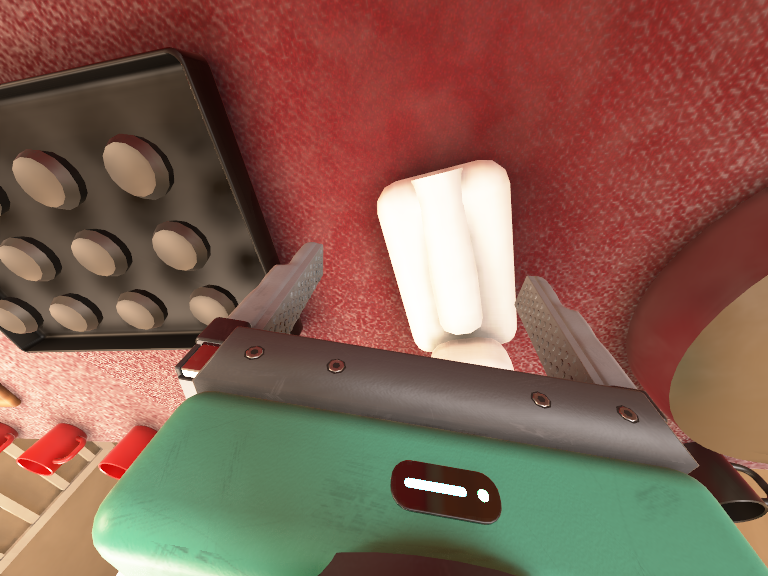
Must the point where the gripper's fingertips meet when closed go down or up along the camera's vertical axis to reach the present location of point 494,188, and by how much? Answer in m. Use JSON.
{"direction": "up", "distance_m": 0.080}

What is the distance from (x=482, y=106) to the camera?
0.27 metres

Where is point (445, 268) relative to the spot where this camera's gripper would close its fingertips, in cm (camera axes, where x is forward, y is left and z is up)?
(11.6, -3.8, 1.1)

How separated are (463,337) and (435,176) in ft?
0.62

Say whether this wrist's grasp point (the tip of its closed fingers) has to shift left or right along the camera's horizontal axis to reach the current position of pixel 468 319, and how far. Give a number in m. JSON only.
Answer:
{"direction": "right", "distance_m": 0.067}

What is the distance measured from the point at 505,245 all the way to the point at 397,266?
109mm

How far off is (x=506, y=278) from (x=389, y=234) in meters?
0.13

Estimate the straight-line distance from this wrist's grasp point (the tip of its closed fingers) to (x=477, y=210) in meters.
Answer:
0.14

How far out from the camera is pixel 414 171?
1.015ft

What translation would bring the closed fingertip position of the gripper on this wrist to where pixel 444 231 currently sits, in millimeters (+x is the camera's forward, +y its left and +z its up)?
(103, -35, 44)

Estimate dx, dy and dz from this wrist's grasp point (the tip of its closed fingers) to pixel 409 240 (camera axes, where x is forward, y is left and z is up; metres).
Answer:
(0.124, -0.005, 0.039)

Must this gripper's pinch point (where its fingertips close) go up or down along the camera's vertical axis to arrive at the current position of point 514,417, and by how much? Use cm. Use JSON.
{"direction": "down", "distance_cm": 3.7}

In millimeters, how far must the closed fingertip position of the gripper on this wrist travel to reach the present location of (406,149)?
191

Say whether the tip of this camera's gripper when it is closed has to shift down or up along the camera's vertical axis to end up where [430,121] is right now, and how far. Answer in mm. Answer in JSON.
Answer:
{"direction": "up", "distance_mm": 154}

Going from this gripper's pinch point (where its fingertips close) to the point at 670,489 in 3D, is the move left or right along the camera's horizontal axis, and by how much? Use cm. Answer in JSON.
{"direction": "right", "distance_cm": 3.4}

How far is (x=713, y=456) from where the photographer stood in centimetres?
46.4

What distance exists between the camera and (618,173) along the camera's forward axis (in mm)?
289

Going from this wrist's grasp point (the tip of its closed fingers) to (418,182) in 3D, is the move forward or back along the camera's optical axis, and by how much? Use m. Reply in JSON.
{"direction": "forward", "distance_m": 0.097}

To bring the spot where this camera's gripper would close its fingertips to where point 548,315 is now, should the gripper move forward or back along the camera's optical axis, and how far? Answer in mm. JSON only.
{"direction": "back", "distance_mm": 35}

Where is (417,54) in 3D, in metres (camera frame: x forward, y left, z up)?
(0.257, -0.030, 0.206)
